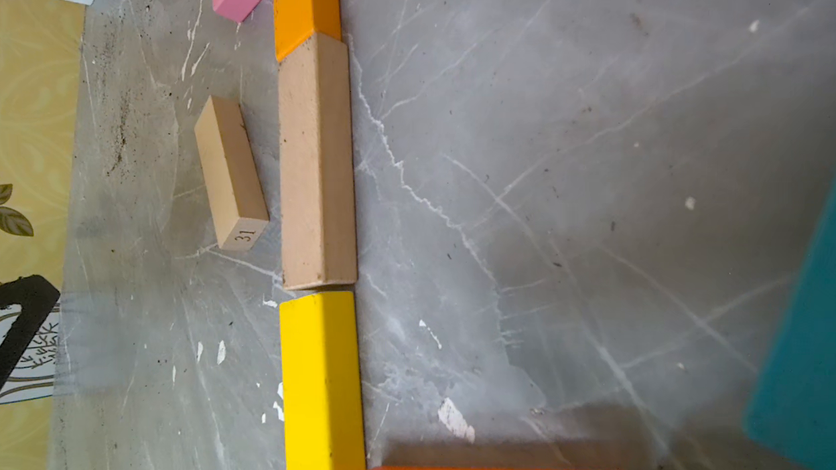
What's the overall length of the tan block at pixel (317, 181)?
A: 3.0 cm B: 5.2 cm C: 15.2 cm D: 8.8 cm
D
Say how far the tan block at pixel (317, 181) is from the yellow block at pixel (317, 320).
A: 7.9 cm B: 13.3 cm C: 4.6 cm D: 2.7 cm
C
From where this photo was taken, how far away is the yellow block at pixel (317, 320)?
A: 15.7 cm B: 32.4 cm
A
